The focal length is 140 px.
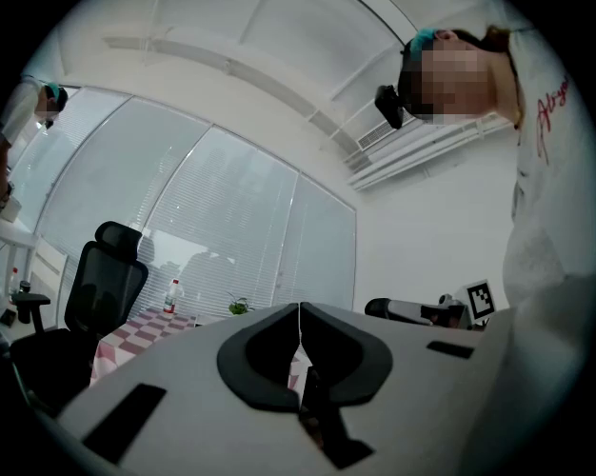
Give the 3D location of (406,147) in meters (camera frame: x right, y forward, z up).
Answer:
(1.451, 1.462, 1.228)

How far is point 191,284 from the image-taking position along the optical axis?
0.84 metres

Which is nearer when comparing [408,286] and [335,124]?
[408,286]

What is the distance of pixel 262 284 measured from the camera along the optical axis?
3.726 feet

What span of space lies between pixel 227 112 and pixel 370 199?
241.4cm

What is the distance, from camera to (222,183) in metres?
1.10

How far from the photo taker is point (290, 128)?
171.1 centimetres

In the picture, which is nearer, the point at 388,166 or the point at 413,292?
the point at 413,292

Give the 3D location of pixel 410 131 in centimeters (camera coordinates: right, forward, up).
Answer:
(148.3, 133.1, 140.5)

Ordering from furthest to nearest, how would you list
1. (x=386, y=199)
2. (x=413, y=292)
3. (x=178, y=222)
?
1. (x=386, y=199)
2. (x=413, y=292)
3. (x=178, y=222)

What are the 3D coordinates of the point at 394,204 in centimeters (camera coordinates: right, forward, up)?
(145.2, 188.9, 51.0)

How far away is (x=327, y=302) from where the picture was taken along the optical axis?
1.48 metres

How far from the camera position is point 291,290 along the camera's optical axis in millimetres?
1268

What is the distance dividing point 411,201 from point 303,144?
68.25 inches

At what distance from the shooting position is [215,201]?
1.05 metres

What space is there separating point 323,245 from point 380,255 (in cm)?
86.2

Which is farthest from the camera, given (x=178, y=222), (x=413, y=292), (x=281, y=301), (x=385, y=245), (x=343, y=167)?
(x=343, y=167)

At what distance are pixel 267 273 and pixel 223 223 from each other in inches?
21.40

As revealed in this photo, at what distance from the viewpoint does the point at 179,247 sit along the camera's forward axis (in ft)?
2.76

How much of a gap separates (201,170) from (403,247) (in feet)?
7.62

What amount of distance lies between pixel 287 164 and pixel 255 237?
0.95 metres

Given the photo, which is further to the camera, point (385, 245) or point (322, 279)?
point (385, 245)

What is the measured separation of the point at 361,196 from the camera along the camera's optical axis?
2351 millimetres
